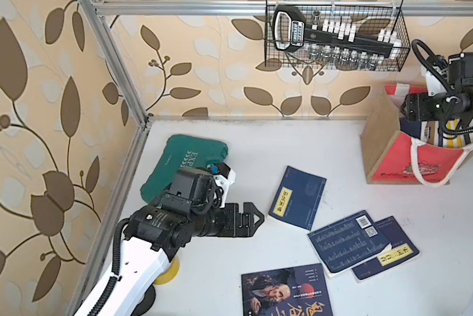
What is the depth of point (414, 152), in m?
0.87
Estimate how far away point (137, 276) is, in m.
0.46
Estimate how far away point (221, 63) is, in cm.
108.2
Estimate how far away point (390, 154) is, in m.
0.93
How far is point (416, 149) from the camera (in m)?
0.86
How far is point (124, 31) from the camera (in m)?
1.01
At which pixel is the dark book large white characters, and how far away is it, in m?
(274, 301), 0.822 m
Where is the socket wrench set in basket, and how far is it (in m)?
(295, 29), 0.862 m
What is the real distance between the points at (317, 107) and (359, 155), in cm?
24.3
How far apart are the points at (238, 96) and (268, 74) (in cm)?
13.8
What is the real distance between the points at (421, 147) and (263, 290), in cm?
52.4
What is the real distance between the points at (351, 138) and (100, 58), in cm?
81.2
